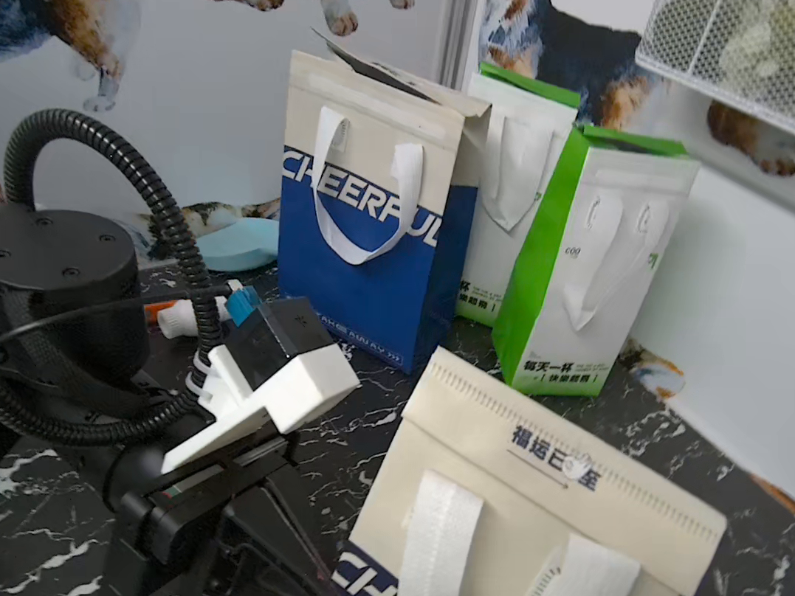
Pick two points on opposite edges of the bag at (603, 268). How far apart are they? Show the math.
Physical size ~ 13.4 cm
Edges: (527, 236), (648, 288)
Size in the image = sqrt((648 - 527)**2 + (288 - 236)**2) = 132 px
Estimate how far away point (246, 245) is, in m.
0.644
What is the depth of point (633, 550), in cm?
16.9
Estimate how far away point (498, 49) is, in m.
0.732
